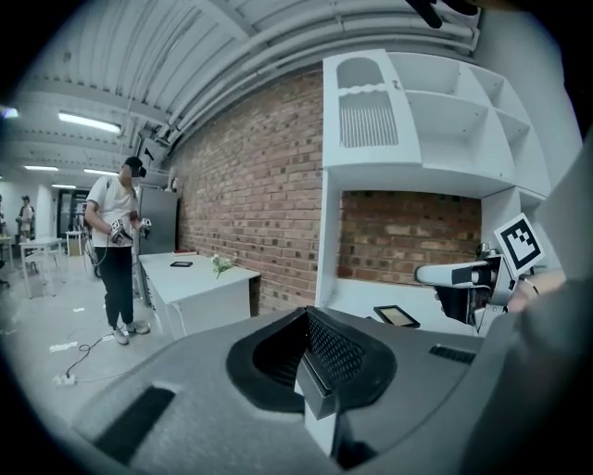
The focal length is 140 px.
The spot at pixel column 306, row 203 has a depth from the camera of 30.7 inches.
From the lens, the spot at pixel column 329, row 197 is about 17.7 inches away.
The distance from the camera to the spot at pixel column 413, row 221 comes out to 21.4 inches.
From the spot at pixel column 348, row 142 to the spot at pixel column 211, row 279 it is 36.4 inches.
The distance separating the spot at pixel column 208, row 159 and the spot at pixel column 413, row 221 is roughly 72.1 inches.
